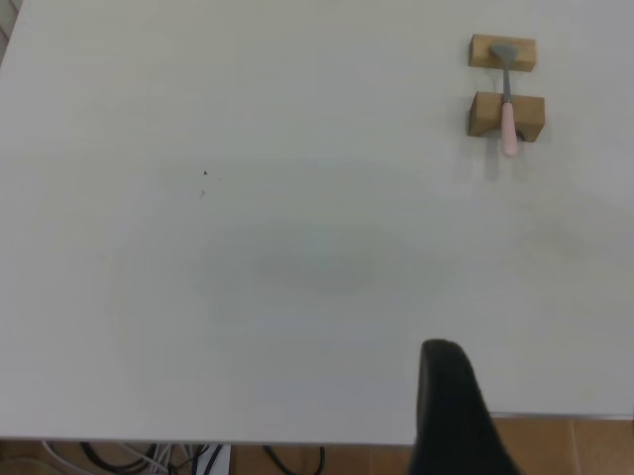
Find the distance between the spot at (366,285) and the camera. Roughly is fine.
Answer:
0.50 meters
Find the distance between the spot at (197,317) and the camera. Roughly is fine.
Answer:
0.49 meters
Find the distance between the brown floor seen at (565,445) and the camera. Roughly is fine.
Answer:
1.38 meters
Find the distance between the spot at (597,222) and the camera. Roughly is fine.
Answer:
0.53 meters
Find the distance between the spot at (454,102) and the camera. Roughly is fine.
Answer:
0.59 meters
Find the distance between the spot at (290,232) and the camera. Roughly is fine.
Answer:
0.53 meters
